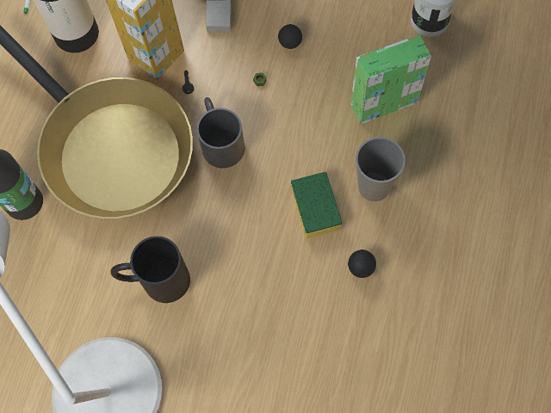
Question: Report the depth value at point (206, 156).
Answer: 4.4 ft

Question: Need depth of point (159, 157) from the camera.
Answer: 4.4 ft

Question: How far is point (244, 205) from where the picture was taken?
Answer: 4.3 ft

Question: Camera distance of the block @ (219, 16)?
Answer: 4.7 ft

